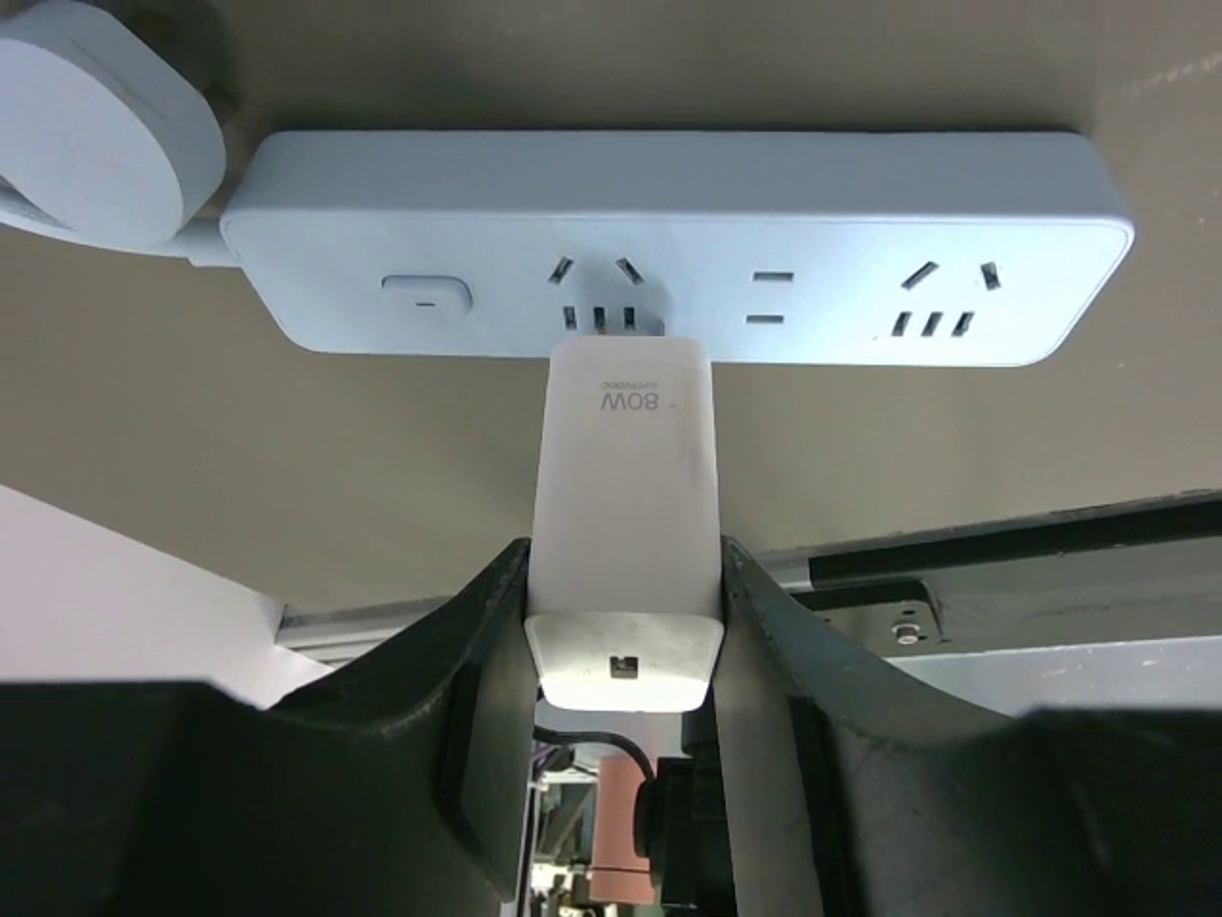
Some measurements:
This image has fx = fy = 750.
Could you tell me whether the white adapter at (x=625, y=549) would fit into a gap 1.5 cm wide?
no
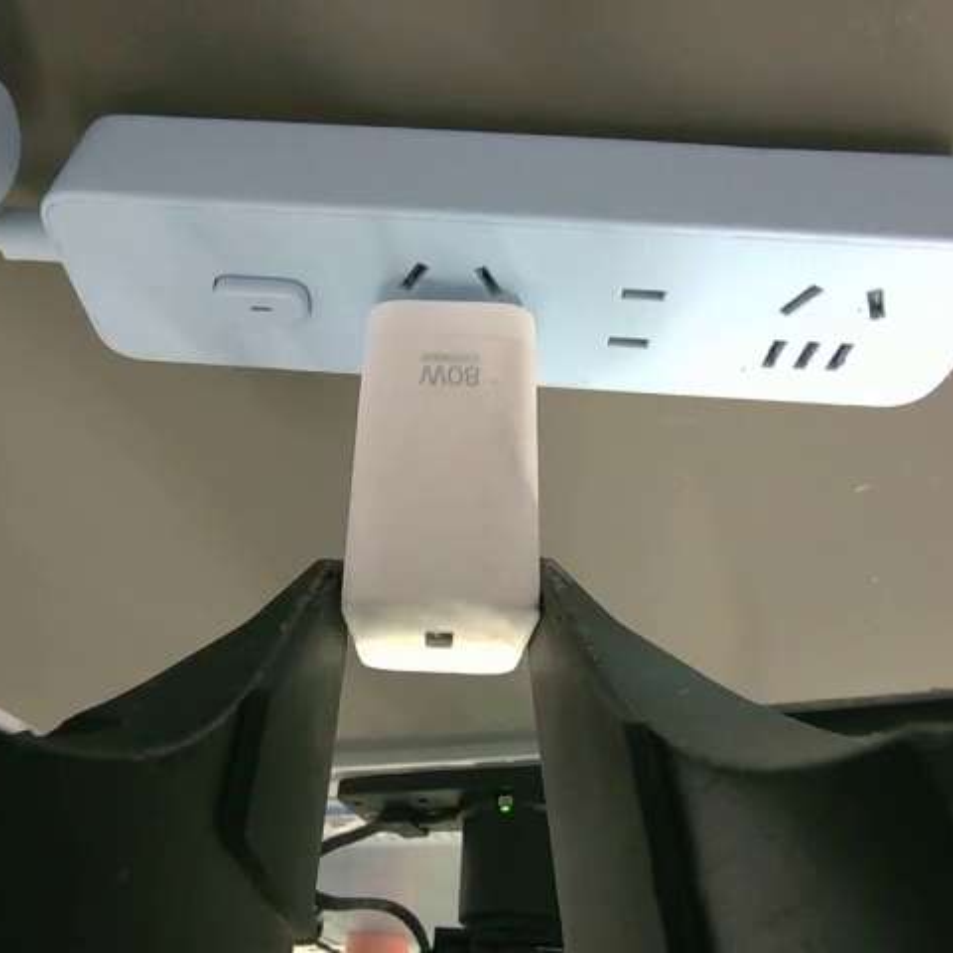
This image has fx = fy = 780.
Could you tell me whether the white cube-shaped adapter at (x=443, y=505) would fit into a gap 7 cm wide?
yes
